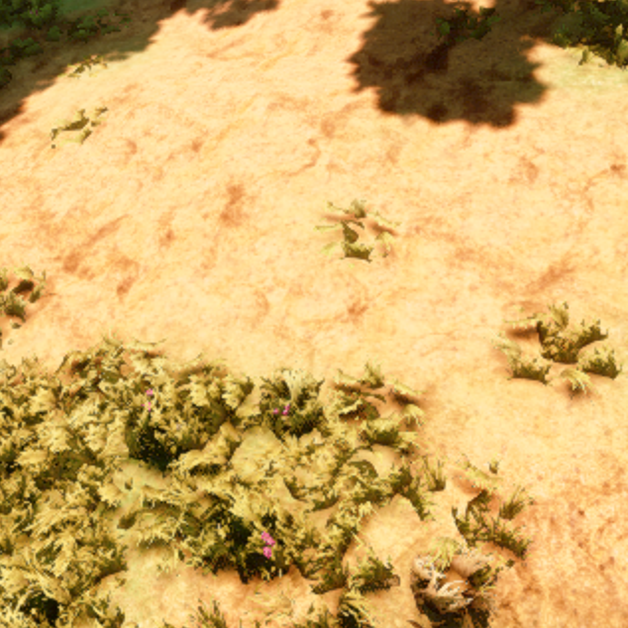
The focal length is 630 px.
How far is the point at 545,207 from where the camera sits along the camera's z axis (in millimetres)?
5966

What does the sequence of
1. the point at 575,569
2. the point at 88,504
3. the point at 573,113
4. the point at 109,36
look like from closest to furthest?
the point at 575,569 < the point at 88,504 < the point at 573,113 < the point at 109,36

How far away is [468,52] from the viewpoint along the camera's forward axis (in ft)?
25.9

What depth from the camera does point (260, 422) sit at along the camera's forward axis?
4548 mm

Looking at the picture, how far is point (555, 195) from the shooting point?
605 cm

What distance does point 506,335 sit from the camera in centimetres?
508

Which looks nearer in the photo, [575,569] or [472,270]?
[575,569]

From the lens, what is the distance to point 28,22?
1029cm

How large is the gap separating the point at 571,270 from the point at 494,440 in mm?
1846

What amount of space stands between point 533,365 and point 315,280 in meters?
1.92

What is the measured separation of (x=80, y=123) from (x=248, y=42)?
281 cm

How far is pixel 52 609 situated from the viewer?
3902 mm

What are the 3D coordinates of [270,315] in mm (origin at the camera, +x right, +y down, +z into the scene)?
(-371, 27, 5278)

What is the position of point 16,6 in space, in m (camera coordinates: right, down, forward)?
(-4.98, -5.11, 10.71)

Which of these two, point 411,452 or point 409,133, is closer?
point 411,452

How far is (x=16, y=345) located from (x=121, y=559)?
246 cm

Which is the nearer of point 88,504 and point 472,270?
point 88,504

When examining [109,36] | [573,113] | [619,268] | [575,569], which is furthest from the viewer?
[109,36]

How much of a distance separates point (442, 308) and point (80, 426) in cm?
303

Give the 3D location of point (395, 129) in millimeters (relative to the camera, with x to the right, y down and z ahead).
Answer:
(841, -1916, 6773)

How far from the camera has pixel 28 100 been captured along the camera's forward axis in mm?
8548

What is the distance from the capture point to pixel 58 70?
9153 mm

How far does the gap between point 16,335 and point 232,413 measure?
231 centimetres
